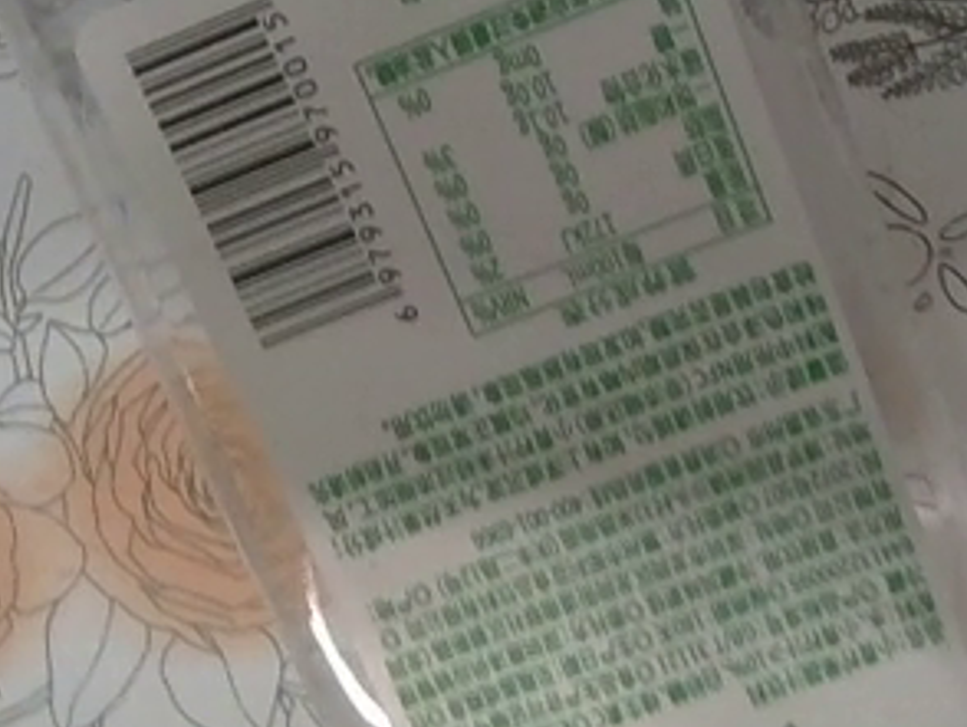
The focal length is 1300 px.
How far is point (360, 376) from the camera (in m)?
0.113
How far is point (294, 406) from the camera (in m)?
0.113
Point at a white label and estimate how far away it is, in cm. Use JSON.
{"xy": [448, 143], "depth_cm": 10.9}
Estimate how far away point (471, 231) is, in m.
0.111
